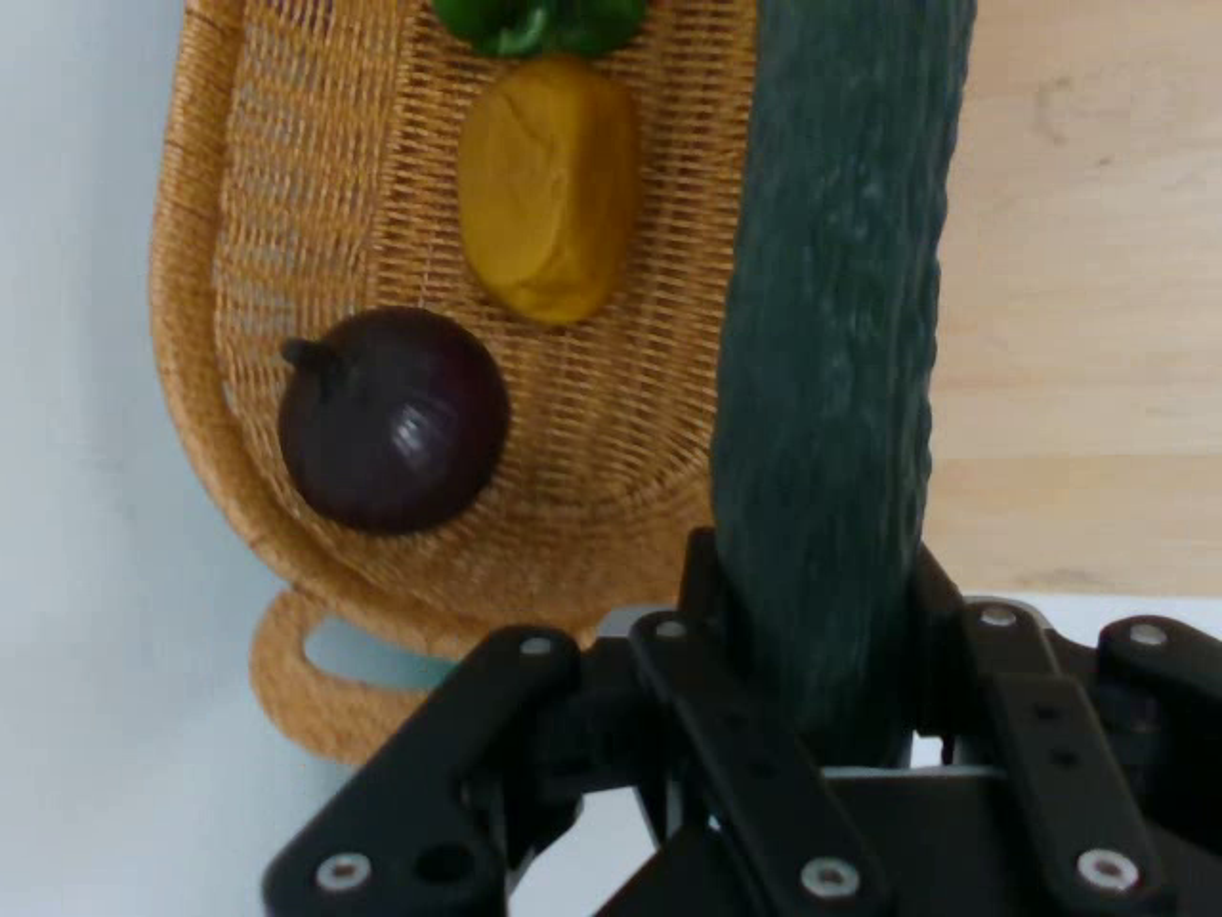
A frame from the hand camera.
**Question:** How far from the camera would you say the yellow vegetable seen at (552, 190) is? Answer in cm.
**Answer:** It's about 37.7 centimeters away.

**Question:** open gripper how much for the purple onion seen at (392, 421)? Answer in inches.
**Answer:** 3.0 inches, roughly.

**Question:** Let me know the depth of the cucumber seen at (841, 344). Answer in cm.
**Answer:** I'd estimate 15.3 centimeters.

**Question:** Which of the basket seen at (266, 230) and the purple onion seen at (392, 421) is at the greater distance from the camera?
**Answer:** The basket is the more distant one.

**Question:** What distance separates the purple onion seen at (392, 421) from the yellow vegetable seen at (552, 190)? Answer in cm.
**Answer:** roughly 9.2 centimeters

